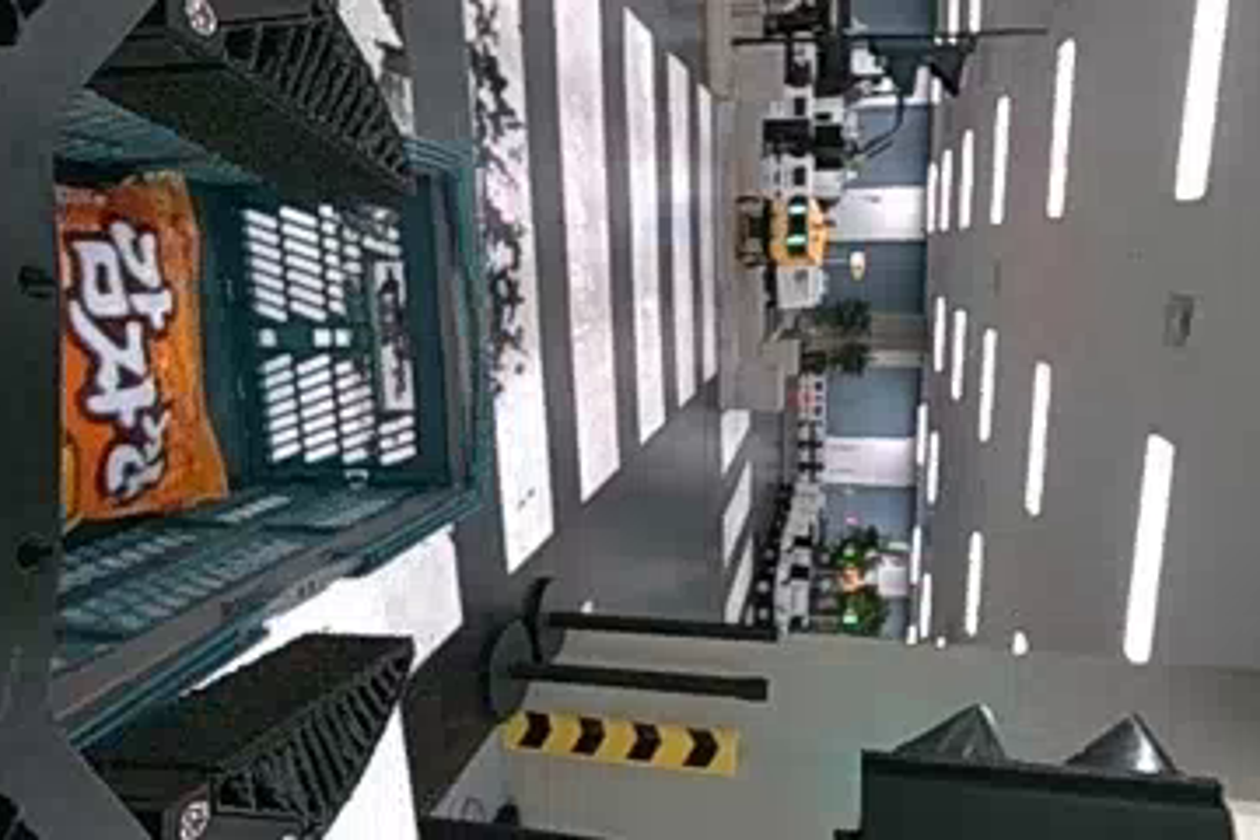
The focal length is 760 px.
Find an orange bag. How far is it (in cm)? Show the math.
Position in the image: (141, 456)
Endpoints: (111, 192), (147, 508)
Apparent span = sqrt((147 - 111)^2 + (508 - 192)^2) = 318 px
Real span ≈ 14.2 cm
Depth = focal length * real span / apparent span = 760 * 14.2 / 318 = 33.9 cm
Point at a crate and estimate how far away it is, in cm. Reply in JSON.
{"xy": [348, 386], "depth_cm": 46.4}
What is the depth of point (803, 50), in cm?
817.6
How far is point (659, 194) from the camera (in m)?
4.47
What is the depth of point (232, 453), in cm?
45.9
